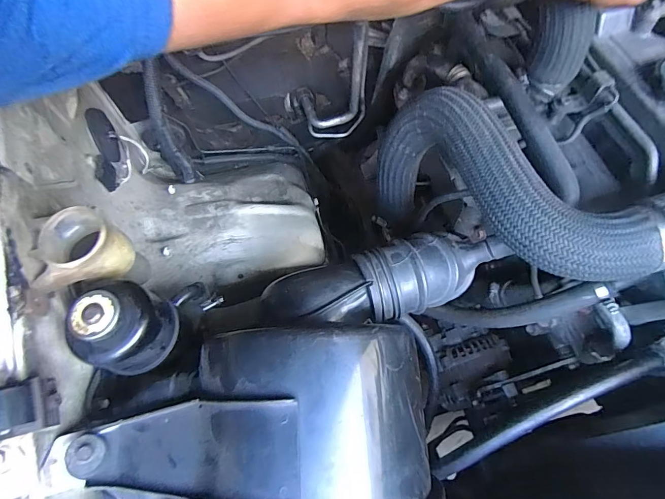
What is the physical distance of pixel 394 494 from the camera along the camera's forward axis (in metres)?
0.288

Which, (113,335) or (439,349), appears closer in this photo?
(113,335)

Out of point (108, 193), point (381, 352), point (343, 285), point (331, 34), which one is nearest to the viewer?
point (381, 352)

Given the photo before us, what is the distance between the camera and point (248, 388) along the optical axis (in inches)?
11.52

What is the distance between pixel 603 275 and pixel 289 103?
55.6cm

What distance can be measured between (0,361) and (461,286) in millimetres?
409

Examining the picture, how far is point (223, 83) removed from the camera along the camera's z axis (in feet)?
1.960

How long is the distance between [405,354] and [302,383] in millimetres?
96

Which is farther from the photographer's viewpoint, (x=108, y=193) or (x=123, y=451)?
(x=108, y=193)

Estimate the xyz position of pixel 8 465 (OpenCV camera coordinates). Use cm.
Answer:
(-22.4, 14.9, 27.3)

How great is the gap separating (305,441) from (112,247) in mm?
230

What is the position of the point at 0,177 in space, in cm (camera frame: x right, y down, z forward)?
(-27.4, -5.9, 32.6)

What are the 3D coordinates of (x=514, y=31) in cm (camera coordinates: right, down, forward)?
(23.7, -28.3, 51.4)

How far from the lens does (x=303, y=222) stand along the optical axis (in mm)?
664

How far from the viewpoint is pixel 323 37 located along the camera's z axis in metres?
0.574

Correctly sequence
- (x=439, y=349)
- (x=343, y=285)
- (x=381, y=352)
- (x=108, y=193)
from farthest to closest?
1. (x=439, y=349)
2. (x=108, y=193)
3. (x=343, y=285)
4. (x=381, y=352)

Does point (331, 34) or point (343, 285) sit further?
point (331, 34)

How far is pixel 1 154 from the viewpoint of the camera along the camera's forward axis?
33.0 cm

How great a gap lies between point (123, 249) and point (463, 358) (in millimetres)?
501

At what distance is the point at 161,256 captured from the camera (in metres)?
0.530

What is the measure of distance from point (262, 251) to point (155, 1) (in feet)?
1.373

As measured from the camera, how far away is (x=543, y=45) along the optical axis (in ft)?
1.408

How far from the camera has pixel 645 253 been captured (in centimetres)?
30.7
